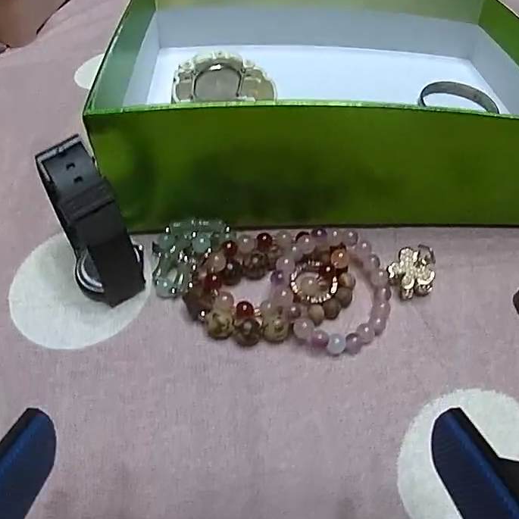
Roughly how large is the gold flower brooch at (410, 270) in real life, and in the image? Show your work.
Actual size ≈ 2.5 cm
Edge pixels: (410, 246), (410, 300)
Size in the image = 300 - 246 = 54 px
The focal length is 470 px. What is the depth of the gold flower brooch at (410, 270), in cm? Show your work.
Depth = focal length · actual size / size in the image = 470 · 2.5 / 54 = 21.8 cm
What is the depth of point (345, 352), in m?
0.190
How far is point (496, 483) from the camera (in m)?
0.076
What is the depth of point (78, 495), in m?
0.154
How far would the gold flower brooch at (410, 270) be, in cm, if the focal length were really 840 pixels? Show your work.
Depth = focal length · actual size / size in the image = 840 · 2.5 / 54 = 38.9 cm
